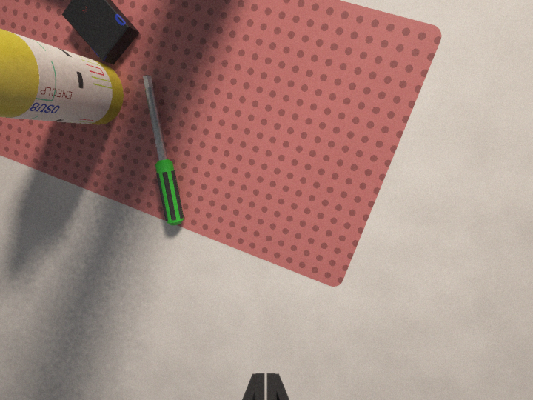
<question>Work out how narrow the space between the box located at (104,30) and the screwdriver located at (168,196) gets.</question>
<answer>3.0 cm</answer>
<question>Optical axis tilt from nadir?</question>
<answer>15°</answer>
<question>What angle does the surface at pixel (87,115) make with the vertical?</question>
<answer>0°</answer>
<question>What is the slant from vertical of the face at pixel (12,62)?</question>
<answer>25°</answer>
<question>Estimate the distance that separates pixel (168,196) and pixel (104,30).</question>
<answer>14.0 cm</answer>
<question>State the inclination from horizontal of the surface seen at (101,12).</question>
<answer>0°</answer>
